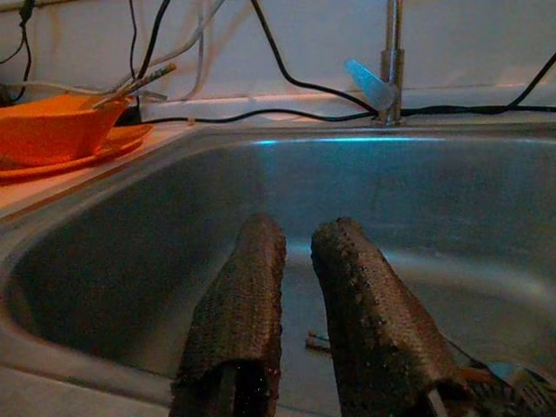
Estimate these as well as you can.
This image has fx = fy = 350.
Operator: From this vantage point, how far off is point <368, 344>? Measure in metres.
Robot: 0.062 meters
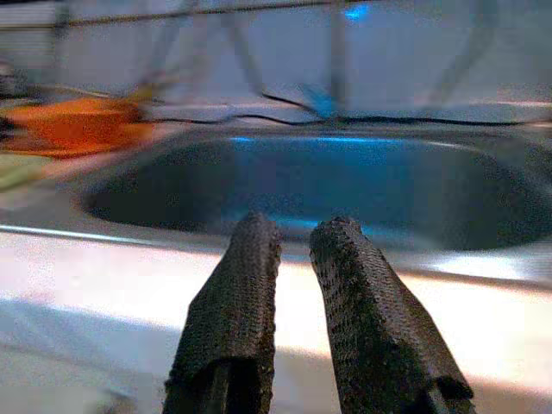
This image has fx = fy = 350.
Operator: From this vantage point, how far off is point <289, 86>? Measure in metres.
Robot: 0.625 meters
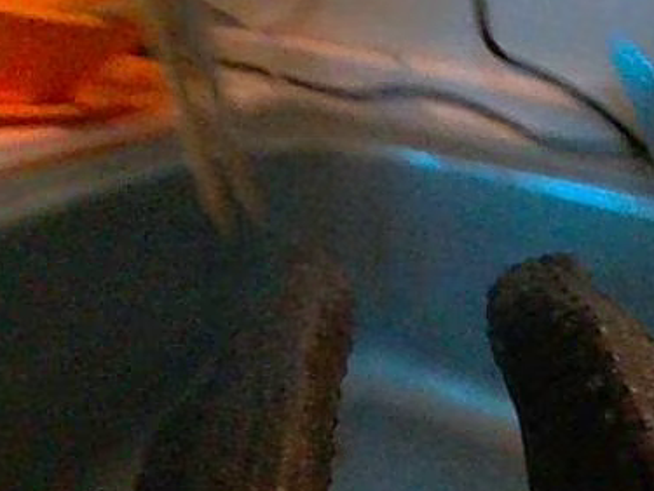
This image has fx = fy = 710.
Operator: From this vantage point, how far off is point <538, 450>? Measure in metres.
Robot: 0.081 meters
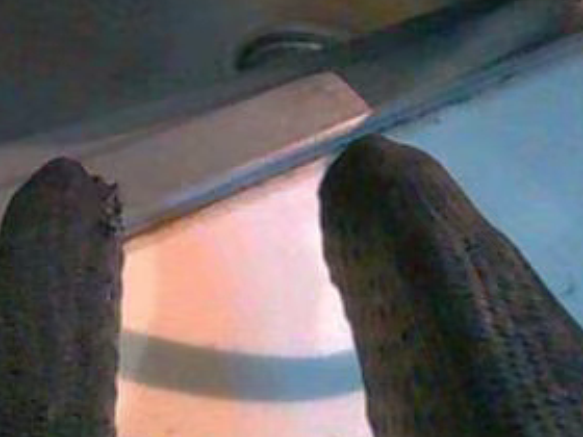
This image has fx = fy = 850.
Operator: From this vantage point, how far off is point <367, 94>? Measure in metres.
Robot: 0.168 meters
